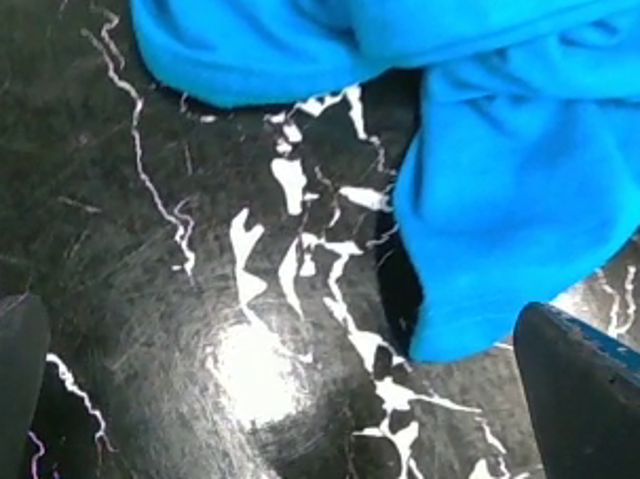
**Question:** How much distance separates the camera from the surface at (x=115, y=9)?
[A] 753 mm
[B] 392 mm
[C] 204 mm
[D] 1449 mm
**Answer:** [C]

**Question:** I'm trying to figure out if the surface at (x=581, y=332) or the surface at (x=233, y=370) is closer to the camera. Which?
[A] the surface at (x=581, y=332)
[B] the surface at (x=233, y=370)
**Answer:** [A]

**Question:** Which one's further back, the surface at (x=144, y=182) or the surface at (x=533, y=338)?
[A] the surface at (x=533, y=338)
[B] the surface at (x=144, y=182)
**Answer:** [B]

